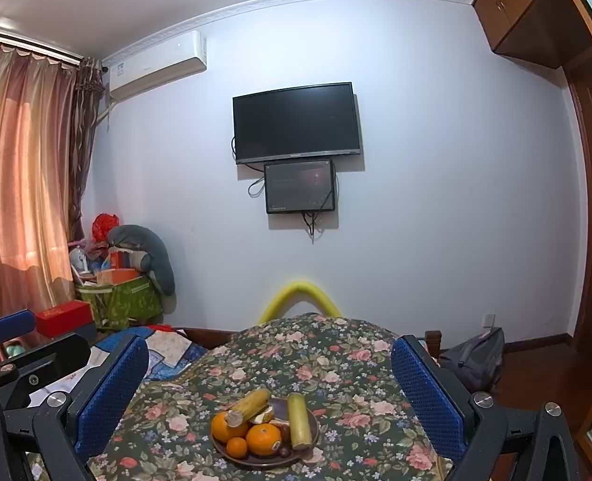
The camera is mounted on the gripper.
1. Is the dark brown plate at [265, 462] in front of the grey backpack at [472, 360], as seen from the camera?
Yes.
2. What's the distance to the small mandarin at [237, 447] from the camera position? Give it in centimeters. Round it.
37
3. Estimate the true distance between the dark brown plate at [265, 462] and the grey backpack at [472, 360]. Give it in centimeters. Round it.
134
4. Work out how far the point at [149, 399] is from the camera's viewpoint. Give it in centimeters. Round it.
52
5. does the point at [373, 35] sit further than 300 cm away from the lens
No.
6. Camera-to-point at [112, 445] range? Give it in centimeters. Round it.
34
